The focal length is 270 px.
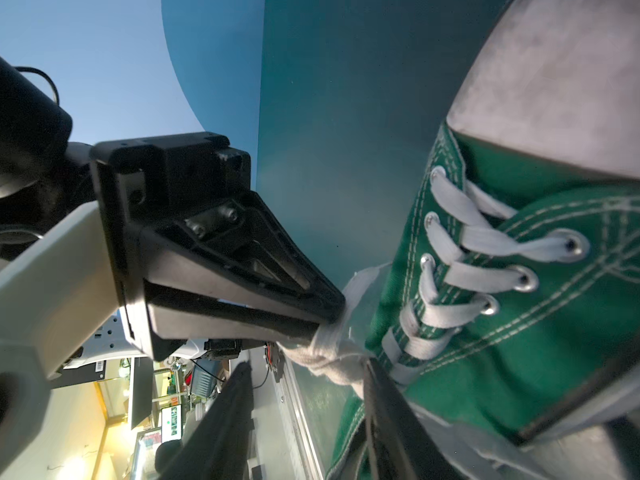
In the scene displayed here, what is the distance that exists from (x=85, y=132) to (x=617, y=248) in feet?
2.668

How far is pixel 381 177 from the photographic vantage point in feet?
0.681

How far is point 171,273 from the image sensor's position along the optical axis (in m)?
0.098

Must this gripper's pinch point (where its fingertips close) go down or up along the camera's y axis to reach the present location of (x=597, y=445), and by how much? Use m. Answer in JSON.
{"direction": "down", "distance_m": 0.022}

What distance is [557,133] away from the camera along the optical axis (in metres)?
0.075

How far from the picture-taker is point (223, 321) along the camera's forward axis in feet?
0.339

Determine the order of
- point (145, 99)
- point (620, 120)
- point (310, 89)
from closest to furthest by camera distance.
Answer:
1. point (620, 120)
2. point (310, 89)
3. point (145, 99)

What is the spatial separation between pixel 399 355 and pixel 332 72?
0.250 m

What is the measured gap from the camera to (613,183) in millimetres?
69

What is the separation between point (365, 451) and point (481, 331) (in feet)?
0.336

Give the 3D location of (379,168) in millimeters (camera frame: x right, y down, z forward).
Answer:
(45, -52, 208)

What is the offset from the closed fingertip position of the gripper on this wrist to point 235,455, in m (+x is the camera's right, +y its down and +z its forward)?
(-0.016, 0.013, -0.018)

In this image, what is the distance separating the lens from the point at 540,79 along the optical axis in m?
0.076

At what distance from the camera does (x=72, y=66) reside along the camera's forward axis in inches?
19.66

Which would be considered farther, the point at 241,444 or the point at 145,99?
the point at 145,99

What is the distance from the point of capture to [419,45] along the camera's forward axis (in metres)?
0.163

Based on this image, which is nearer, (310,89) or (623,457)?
(623,457)

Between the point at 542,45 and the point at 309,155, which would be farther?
the point at 309,155

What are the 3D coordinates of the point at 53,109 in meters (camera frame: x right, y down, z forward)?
(-0.142, -0.064, 0.130)

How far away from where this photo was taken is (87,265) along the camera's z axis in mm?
100

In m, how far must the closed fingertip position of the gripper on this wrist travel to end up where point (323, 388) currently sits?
0.277

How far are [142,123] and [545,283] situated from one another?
74.1 cm

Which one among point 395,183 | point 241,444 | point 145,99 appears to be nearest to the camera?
point 241,444

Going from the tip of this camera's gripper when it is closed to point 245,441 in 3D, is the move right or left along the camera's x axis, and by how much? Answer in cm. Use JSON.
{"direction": "left", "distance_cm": 1.7}

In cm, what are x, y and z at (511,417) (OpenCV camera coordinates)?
(6.7, 5.8, 10.6)

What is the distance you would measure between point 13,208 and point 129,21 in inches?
22.20

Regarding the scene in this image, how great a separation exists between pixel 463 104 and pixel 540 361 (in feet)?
0.273
